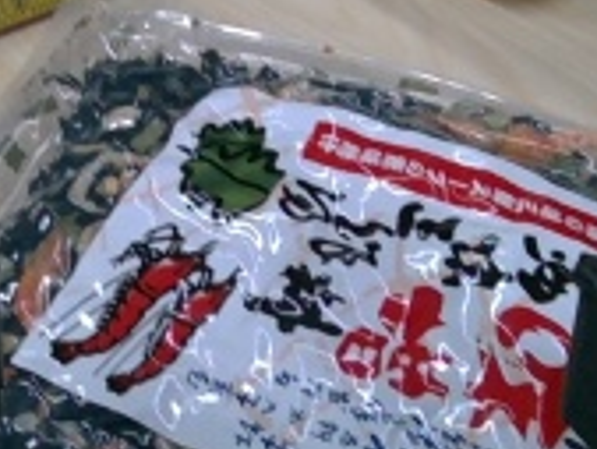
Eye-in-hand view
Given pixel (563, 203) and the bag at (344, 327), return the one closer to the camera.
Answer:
The bag at (344, 327), it seems.
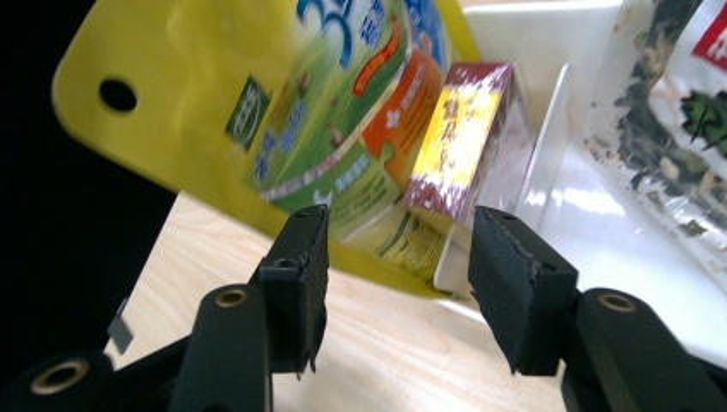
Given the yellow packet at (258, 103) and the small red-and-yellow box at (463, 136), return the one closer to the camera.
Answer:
The yellow packet, it seems.
